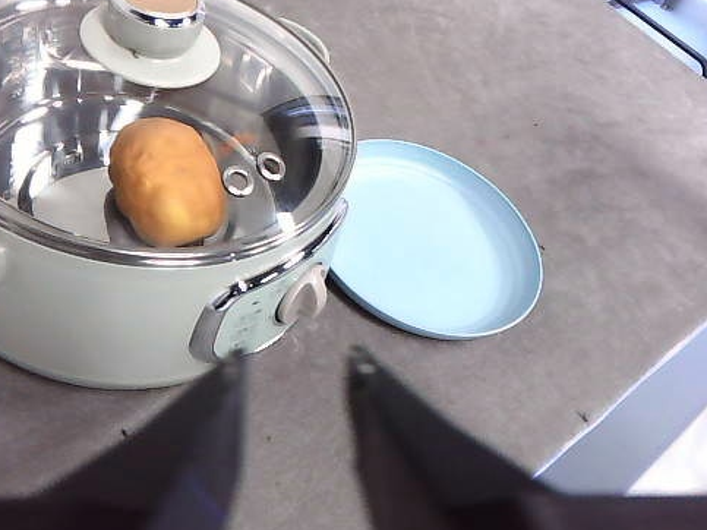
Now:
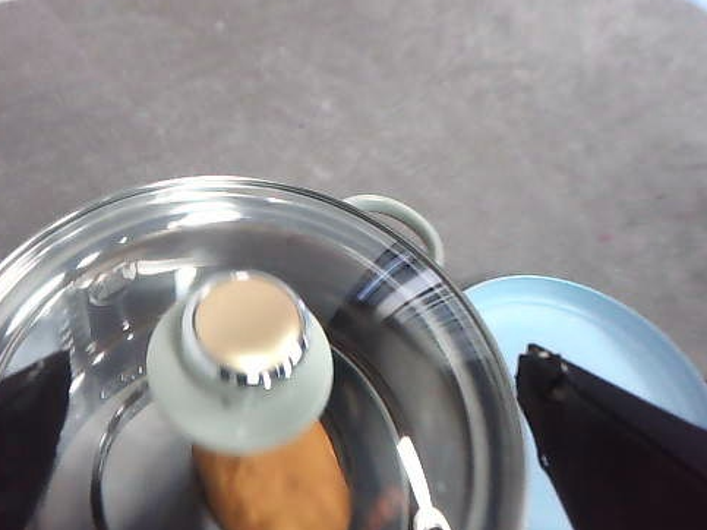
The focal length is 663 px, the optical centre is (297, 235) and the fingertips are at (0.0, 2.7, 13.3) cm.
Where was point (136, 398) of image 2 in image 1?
[72, 141]
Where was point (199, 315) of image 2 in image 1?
out of view
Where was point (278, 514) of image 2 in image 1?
[168, 183]
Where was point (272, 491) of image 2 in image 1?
[165, 169]
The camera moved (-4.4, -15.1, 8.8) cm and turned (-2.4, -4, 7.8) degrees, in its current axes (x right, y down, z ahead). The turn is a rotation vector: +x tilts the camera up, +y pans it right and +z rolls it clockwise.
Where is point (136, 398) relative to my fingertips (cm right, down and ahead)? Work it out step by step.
In image 1: (72, 141)
Lens distortion: small
Without the rotation = (72, 141) rotated by (2.4, 4, -7.8) degrees = (109, 143)
Shift in y = 143 - 398 = -255 px
Pixels from centre = 143 - 235 = -92 px
Depth = (focal length * move down - pixels from centre * move ahead) / shift = (663 * (-15.1) - (-92) * 8.8) / (-255) = (-10011.3 - (-809.6)) / (-255) = -9201.7 / (-255) = 36.1 cm
Right of the camera = (x - centre x) * depth / focal length = (136 - 297) * 36.1 / 663 = -8.8 cm
Down from the camera = (y - centre y) * depth / focal length = (398 - 235) * 36.1 / 663 = 8.9 cm
From the fingertips = (right, down, depth) - fingertips = (-8.8, 8.9, 36.1) - (0.0, 2.7, 13.3) = (-8.8, 6.2, 22.8) cm
Between the fingers? no
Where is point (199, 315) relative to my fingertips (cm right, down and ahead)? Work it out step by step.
In image 1: out of view, so can't triangulate
Depth: about 24.1 cm
Right of the camera = (x - centre x) * depth / focal length = (199 - 297) * 24.1 / 663 = -3.6 cm
Down from the camera = (y - centre y) * depth / focal length = (315 - 235) * 24.1 / 663 = 2.9 cm
From the fingertips = (right, down, depth) - fingertips = (-3.6, 2.9, 24.1) - (0.0, 2.7, 13.3) = (-3.6, 0.2, 10.8) cm
Between the fingers? no
